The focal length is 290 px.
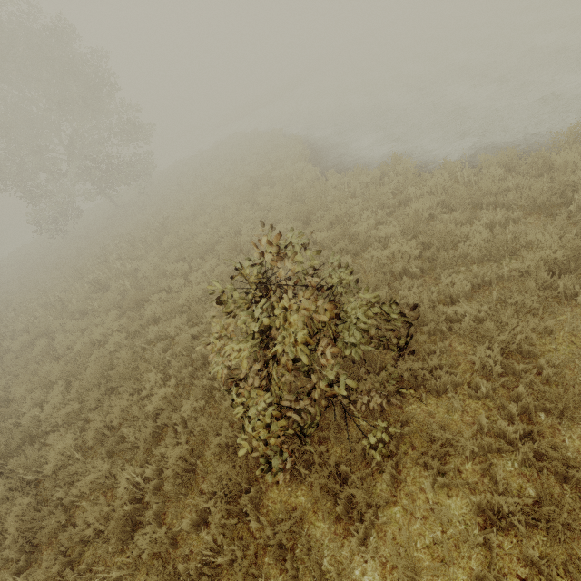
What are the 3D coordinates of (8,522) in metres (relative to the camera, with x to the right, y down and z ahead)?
(-4.53, 3.73, 4.67)

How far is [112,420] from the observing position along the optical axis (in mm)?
5773

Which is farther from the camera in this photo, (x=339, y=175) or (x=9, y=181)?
(x=9, y=181)

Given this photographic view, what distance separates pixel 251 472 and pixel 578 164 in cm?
802

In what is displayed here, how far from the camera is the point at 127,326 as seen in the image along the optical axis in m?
8.16

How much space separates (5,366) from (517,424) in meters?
13.6

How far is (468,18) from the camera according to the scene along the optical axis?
30578 millimetres

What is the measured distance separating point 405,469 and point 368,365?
4.77 feet

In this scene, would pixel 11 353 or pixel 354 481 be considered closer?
pixel 354 481

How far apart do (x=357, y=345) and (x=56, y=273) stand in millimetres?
19347

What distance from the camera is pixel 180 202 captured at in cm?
1727

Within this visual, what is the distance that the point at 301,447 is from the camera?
12.6ft

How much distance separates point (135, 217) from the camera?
18.0 metres

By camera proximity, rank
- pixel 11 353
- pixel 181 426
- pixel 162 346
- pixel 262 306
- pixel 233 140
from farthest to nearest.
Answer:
pixel 233 140, pixel 11 353, pixel 162 346, pixel 181 426, pixel 262 306

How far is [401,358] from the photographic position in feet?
13.0

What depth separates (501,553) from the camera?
2.77 metres

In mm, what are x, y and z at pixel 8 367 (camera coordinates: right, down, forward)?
(-9445, 2570, 9734)

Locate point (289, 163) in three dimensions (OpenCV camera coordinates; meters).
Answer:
(-0.07, -6.11, 14.02)

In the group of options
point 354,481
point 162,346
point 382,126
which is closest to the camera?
point 354,481

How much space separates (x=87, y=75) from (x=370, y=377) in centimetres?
2419

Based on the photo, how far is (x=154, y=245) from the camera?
12398 millimetres

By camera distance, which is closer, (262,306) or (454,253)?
(262,306)
